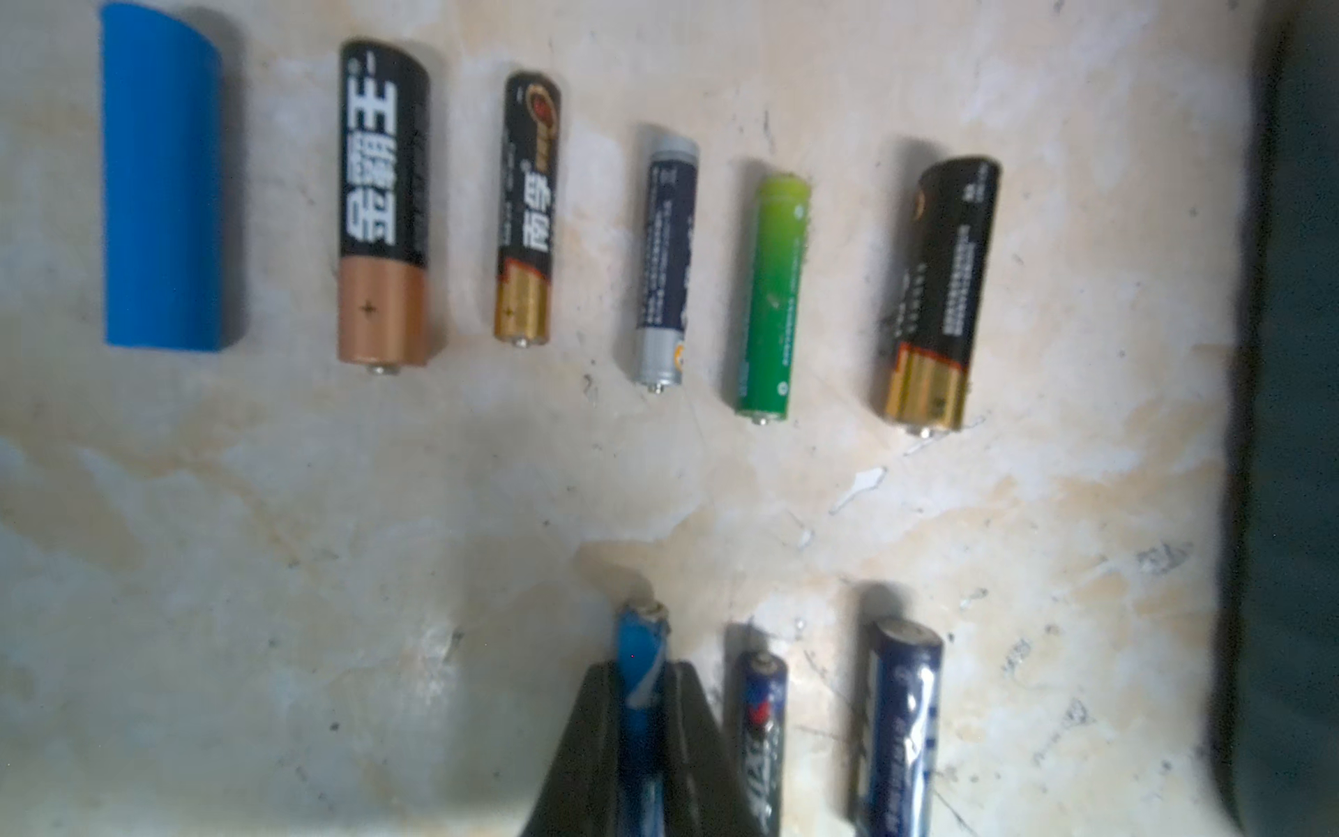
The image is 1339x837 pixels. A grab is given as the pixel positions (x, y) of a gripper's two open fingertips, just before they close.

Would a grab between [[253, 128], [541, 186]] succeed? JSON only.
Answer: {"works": false, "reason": "blocked"}

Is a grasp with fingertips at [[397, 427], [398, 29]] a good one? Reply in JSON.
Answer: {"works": true}

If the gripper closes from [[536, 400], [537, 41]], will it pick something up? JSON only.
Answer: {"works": true}

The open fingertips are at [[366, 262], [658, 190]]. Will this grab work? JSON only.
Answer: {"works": false, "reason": "blocked"}

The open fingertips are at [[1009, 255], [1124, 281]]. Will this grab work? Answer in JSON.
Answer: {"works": false, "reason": "misses"}

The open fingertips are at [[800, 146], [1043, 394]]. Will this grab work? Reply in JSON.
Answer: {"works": false, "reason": "blocked"}

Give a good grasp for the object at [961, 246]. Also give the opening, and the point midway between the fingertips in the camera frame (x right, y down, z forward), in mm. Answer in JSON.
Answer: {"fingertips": [[846, 289], [994, 317]], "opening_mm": 34, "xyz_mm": [56, -22, 97]}

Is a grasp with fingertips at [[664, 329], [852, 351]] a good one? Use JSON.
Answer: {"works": false, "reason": "blocked"}

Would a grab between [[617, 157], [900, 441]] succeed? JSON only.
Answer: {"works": false, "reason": "blocked"}

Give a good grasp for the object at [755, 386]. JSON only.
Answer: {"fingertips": [[743, 499], [783, 107]]}

